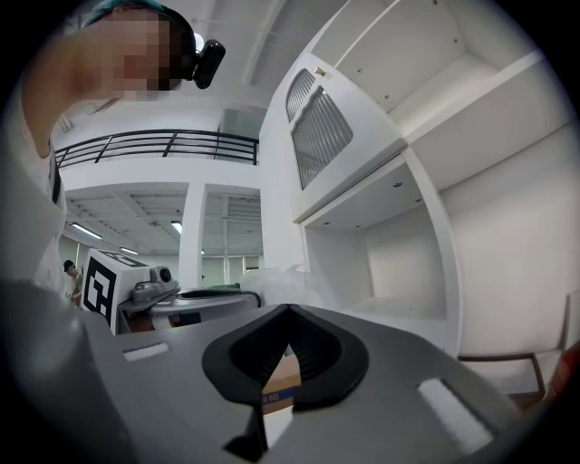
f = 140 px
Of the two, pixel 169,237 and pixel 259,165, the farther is pixel 169,237.
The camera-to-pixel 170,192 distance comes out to 1.89 m.
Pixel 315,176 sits 0.29 m from the camera.
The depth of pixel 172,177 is 1.43 m.
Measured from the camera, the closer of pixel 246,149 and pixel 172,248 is pixel 246,149.
